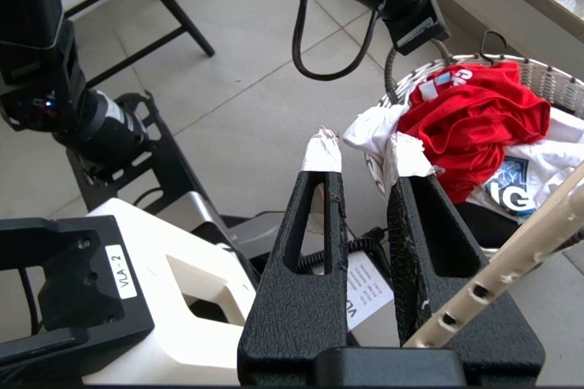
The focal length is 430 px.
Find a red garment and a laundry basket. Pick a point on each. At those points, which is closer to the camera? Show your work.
Red garment: at (485, 113), depth ≈ 56.0 cm
Laundry basket: at (569, 96), depth ≈ 67.5 cm
Comparison: 56.0 < 67.5
Closer: red garment
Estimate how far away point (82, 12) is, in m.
1.475
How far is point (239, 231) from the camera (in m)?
0.793
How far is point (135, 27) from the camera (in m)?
1.482
